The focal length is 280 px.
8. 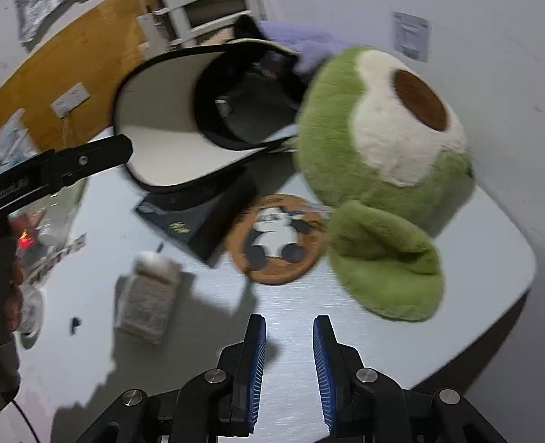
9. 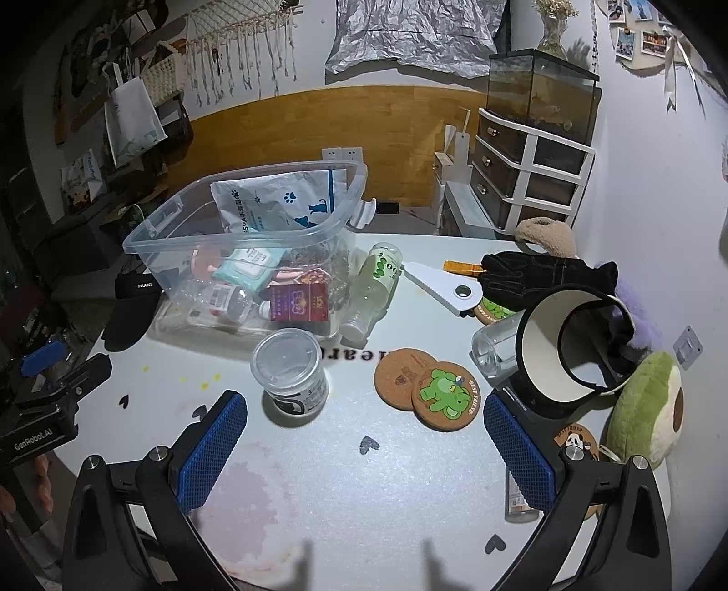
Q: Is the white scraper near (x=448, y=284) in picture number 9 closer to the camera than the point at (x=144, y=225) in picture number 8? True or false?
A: False
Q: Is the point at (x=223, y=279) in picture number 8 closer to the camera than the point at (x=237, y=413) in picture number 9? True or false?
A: False
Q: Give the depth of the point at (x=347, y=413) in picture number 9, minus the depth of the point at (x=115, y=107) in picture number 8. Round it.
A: 0.11 m
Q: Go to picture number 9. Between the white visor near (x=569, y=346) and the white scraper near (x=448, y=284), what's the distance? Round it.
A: 0.25 m
